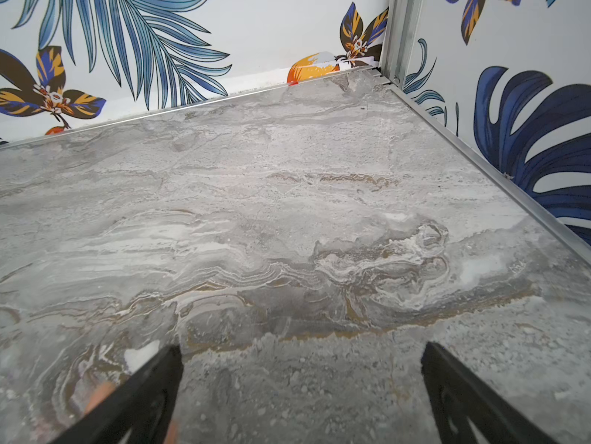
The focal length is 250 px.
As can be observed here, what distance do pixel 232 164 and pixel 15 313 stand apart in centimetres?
20.2

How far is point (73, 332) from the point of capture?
0.578 ft

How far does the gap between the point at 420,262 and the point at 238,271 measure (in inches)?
5.47

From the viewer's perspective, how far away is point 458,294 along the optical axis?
16.7 centimetres

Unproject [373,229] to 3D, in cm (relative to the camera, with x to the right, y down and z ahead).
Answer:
(6.6, 0.5, 20.7)

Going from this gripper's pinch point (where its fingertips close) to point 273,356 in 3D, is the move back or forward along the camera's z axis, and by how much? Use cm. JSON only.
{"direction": "forward", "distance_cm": 5.9}

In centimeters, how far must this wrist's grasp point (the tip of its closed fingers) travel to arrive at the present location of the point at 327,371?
6.3

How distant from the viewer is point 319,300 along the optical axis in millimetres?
174

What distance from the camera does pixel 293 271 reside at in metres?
0.190

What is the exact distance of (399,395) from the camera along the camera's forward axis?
13.6 cm

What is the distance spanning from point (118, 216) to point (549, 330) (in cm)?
34.5

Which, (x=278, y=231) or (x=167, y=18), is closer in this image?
(x=278, y=231)

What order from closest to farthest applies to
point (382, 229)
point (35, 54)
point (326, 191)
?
point (382, 229) < point (326, 191) < point (35, 54)

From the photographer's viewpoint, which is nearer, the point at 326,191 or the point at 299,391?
the point at 299,391

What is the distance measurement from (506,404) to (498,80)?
1.092 feet

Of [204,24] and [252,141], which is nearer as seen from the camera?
[252,141]

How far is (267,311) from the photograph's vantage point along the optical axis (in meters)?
0.173

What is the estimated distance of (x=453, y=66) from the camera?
326 mm

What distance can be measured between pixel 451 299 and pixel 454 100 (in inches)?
11.56

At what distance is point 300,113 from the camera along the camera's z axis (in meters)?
0.340

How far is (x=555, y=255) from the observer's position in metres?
0.180

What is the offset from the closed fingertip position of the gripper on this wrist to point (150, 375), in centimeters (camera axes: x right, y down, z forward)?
(-4.9, -0.4, -1.6)

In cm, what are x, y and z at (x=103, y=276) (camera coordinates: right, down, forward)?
(-15.1, 4.0, 20.2)

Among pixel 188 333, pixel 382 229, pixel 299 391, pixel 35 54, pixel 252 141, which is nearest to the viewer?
pixel 299 391

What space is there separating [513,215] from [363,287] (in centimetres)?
14.9

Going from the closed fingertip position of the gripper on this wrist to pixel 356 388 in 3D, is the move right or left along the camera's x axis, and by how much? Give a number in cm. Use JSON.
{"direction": "right", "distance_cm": 3.1}

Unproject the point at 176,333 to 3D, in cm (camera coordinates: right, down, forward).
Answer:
(-7.9, 6.9, 16.9)
